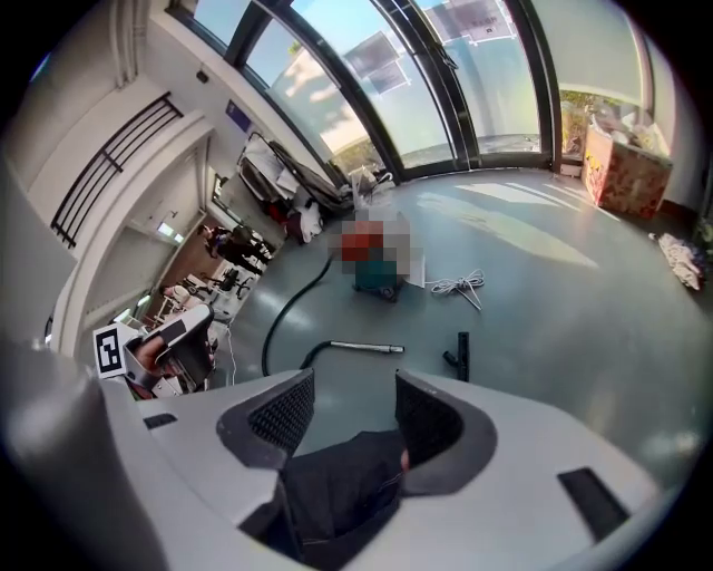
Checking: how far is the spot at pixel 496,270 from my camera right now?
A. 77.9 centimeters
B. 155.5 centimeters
A.

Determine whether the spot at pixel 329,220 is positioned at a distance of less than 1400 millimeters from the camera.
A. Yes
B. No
B.

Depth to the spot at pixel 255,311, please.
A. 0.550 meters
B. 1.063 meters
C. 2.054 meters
C.

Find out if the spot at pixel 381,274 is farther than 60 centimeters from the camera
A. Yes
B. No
A.

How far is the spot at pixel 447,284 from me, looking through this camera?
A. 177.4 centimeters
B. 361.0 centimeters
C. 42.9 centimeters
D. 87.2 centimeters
D.

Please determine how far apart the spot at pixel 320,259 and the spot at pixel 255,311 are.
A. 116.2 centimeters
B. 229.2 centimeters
A.

